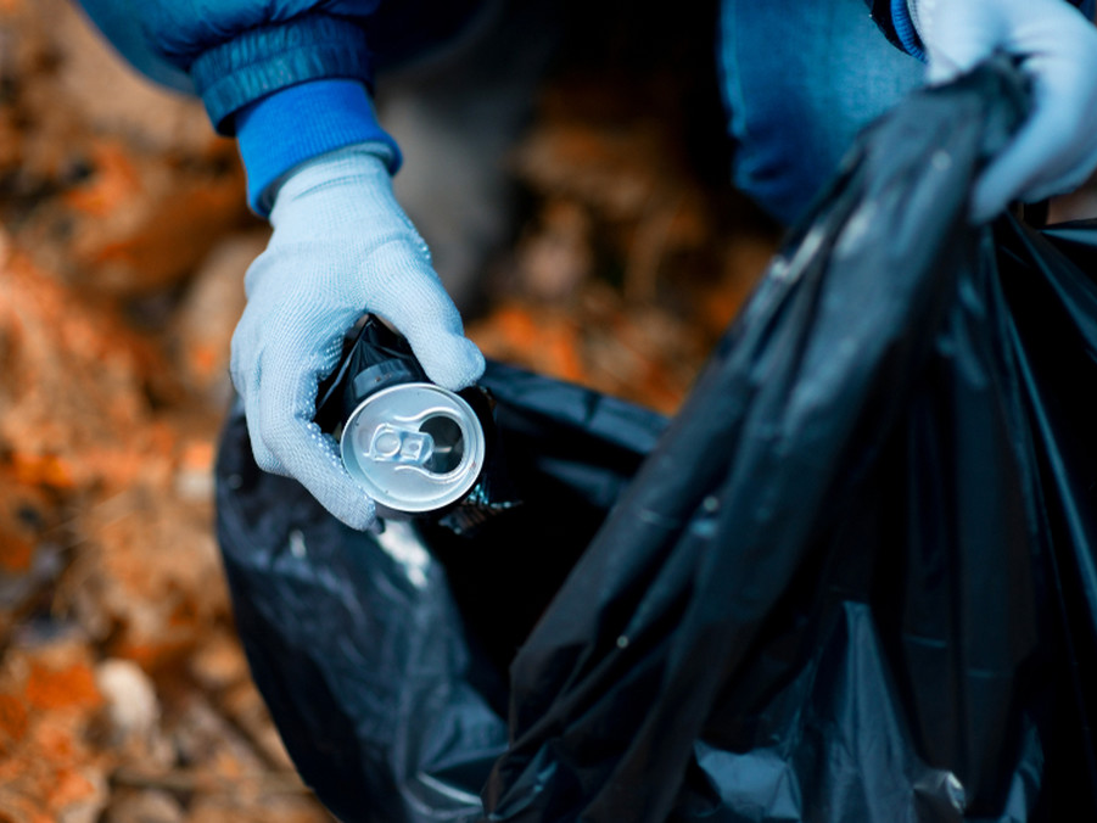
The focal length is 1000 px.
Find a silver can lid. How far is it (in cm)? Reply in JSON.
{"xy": [414, 446], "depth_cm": 37.5}
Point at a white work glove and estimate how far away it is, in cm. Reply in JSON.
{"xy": [324, 301], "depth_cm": 41.1}
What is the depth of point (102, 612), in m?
0.614
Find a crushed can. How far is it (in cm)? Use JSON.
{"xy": [410, 434], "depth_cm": 37.4}
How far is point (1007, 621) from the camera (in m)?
0.318
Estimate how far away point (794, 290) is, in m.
0.303
